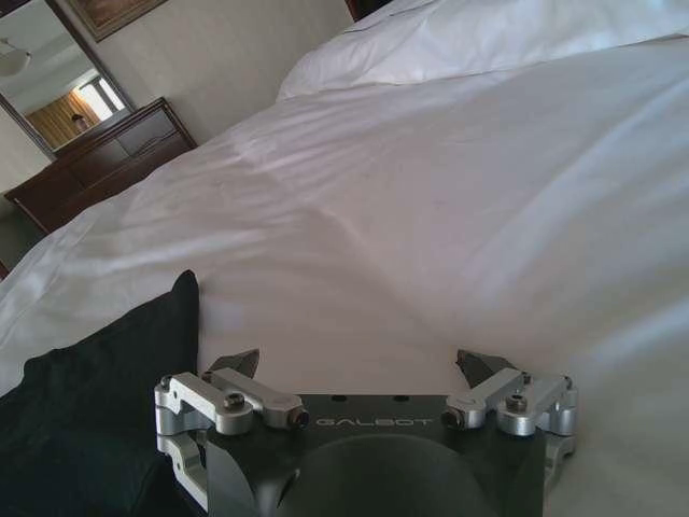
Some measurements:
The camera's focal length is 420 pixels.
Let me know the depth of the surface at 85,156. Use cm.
268.5 cm, roughly.
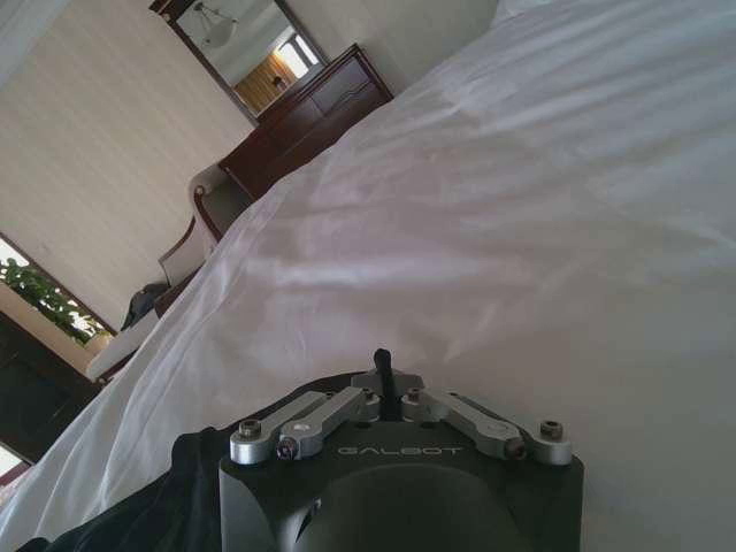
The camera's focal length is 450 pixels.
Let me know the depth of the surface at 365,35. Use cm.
297.8 cm, roughly.
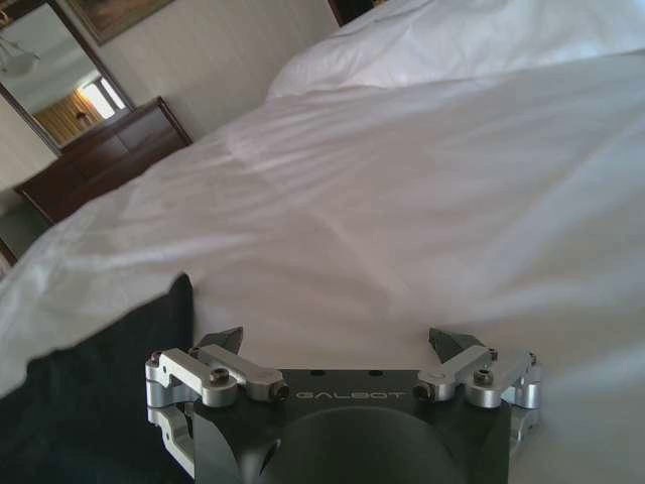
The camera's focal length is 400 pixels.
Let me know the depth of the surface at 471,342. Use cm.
15.7 cm, roughly.
